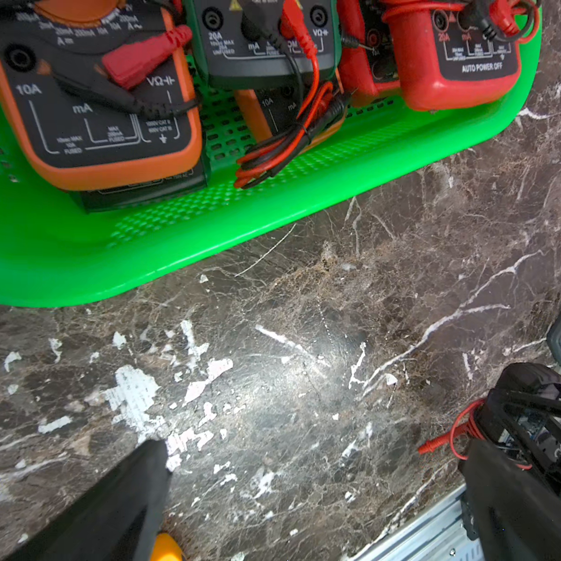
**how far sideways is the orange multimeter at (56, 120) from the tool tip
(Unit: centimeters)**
11.0 centimeters to the left

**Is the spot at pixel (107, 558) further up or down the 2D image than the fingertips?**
down

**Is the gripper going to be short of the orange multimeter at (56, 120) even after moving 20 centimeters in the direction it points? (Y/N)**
N

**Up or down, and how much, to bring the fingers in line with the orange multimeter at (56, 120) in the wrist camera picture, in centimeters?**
8.5 centimeters up

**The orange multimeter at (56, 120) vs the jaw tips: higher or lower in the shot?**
higher

